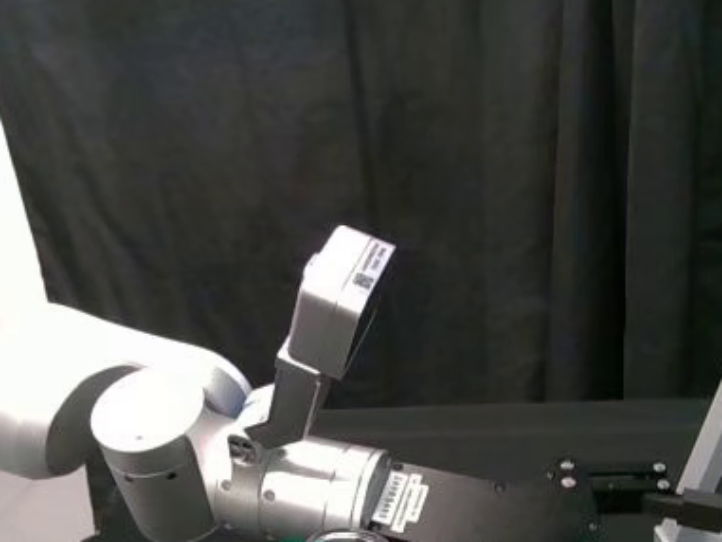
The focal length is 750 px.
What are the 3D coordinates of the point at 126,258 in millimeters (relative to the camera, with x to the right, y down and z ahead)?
(-419, -22, 1304)

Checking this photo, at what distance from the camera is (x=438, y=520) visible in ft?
1.078

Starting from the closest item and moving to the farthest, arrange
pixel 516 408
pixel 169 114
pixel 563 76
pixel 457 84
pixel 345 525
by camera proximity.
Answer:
pixel 345 525 → pixel 516 408 → pixel 563 76 → pixel 457 84 → pixel 169 114

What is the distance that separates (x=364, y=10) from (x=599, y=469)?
35.80 inches

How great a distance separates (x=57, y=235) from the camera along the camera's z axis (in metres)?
1.246

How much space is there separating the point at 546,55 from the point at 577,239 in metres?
0.250

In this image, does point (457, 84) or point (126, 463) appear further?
point (457, 84)

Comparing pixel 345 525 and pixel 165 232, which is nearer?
pixel 345 525

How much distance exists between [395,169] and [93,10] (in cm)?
55.3

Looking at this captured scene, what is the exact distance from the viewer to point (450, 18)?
1097 millimetres

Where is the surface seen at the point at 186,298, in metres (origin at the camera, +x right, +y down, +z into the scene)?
(-0.311, 0.049, 1.310)

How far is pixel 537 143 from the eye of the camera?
3.476 ft

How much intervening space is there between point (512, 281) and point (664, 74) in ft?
1.364

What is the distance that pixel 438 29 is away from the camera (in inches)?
43.62

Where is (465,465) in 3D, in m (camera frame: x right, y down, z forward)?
(0.084, 0.159, 0.610)

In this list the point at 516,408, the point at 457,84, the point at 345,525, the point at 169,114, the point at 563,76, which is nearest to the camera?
the point at 345,525

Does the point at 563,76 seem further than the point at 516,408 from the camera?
Yes

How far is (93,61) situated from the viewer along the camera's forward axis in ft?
4.022

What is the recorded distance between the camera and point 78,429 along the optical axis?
0.399 m

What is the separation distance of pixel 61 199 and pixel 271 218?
36.6cm

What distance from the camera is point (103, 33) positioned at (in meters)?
1.211

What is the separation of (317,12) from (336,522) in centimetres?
93.3

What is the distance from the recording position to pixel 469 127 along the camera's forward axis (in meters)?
1.126
